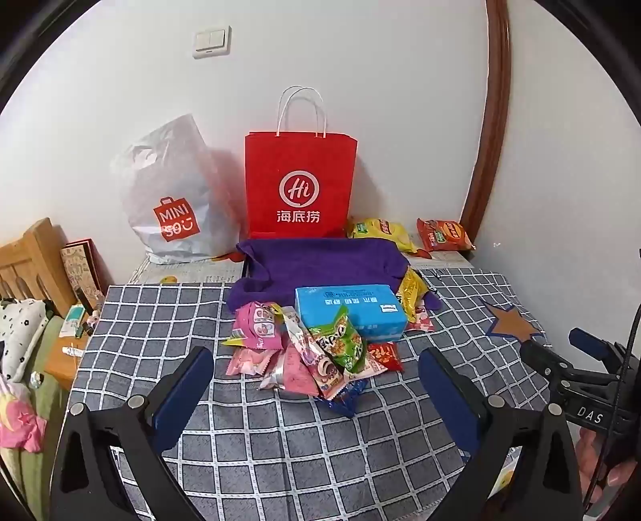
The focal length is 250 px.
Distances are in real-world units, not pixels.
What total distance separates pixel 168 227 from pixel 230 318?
0.260 m

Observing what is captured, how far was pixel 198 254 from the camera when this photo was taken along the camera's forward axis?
51.9 cm

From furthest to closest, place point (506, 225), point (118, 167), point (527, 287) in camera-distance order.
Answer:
point (506, 225)
point (527, 287)
point (118, 167)

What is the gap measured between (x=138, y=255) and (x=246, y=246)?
16.73 inches

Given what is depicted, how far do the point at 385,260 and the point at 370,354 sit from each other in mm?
293

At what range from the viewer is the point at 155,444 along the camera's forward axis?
0.163ft

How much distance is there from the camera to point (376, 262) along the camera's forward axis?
1.804 ft

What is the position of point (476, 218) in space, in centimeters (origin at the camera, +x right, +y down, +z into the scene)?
(54.1, -20.4, 68.7)

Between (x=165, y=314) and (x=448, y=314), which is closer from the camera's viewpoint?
(x=165, y=314)

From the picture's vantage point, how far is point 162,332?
339mm

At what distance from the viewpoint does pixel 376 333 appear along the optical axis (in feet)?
1.118

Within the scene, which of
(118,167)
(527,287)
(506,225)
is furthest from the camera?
(506,225)

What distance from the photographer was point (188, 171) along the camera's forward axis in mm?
391

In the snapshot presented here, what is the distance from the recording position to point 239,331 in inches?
12.38

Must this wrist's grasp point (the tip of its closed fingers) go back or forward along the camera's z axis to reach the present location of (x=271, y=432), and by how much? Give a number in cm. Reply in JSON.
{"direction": "forward", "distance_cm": 10.4}

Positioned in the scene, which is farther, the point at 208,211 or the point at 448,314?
the point at 208,211

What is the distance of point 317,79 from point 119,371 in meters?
0.689

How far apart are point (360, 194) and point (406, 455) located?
1.997 feet

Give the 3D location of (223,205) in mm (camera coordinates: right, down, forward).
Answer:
(-201, -159, 493)

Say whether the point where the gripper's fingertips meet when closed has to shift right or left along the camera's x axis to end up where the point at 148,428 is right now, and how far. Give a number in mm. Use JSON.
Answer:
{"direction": "left", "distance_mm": 52}

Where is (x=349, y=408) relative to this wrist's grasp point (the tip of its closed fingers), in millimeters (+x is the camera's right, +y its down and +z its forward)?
(40, 116, 127)

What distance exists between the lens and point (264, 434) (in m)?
0.230

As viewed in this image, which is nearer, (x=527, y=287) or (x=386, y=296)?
(x=386, y=296)

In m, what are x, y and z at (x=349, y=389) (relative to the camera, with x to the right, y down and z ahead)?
(0.041, 0.136, 0.278)

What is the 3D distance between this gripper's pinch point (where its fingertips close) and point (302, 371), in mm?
158

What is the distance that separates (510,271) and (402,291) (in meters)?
0.479

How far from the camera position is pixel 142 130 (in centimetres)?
41.5
